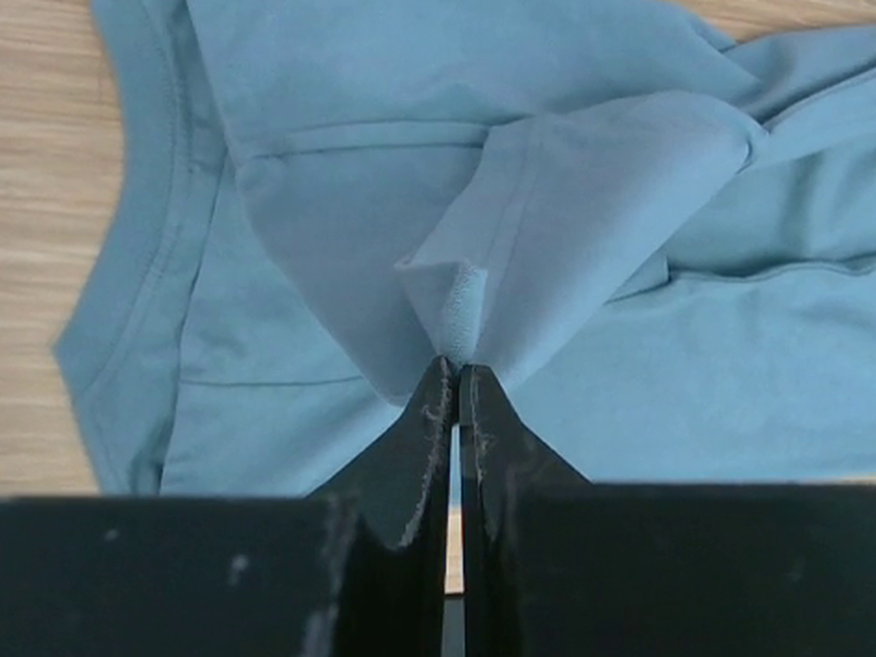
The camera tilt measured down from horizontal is 74°.
